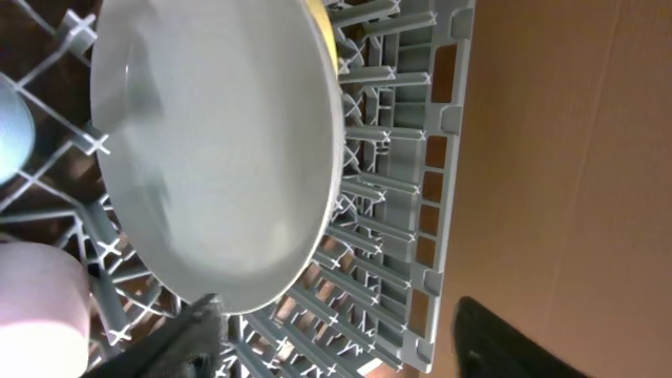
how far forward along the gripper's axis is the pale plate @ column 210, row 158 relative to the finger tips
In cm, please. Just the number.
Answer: 10.7
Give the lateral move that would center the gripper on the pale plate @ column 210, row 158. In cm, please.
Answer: 6.9 left
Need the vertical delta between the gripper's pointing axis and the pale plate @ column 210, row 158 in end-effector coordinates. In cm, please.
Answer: 0.8 up
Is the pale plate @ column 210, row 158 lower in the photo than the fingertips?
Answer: no
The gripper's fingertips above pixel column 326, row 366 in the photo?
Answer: yes
